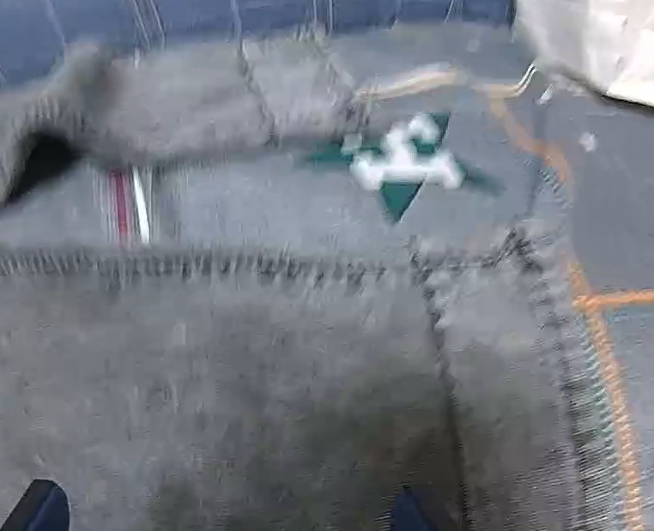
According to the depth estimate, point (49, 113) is 25 centimetres from the camera.
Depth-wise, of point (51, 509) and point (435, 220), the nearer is point (51, 509).
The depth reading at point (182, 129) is 28 centimetres.
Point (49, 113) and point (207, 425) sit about 20 centimetres from each other.
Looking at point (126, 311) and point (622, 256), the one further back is point (622, 256).
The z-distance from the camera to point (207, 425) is 17 centimetres.
